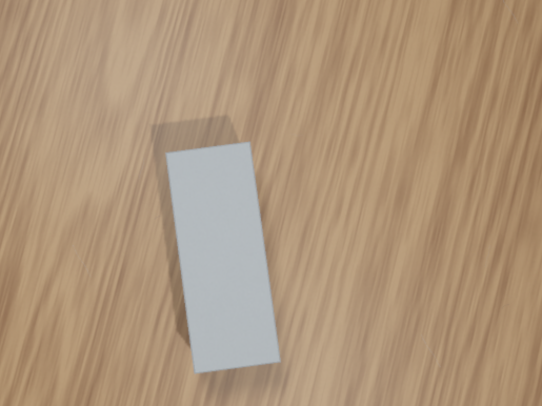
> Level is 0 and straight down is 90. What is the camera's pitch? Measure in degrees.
about 84 deg
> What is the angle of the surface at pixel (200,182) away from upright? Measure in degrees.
about 90 deg
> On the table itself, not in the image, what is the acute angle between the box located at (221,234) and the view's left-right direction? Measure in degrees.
about 82 deg
